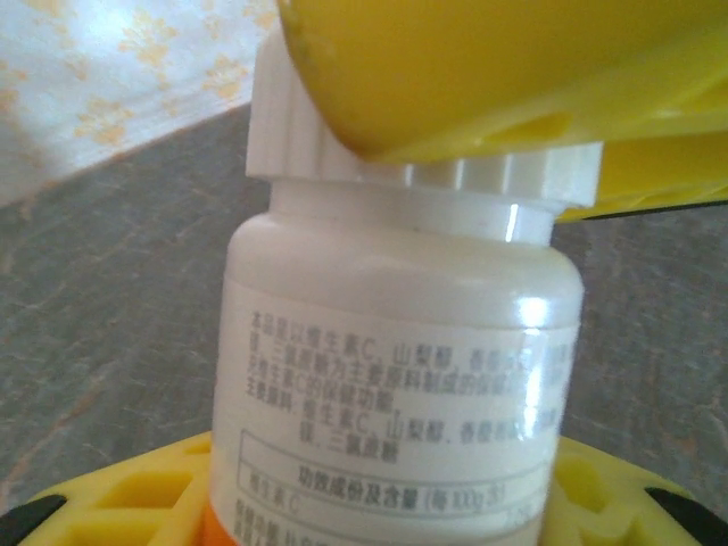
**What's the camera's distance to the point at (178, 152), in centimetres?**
I'd estimate 47.9cm.

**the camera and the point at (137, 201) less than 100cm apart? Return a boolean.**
True

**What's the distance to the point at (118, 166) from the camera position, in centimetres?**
I'd estimate 46.1cm.

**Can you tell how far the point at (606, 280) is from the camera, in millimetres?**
Estimated at 361mm.

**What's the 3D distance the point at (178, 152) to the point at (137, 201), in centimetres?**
~8.5cm

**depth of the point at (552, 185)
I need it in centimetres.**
Maybe 5.2cm.

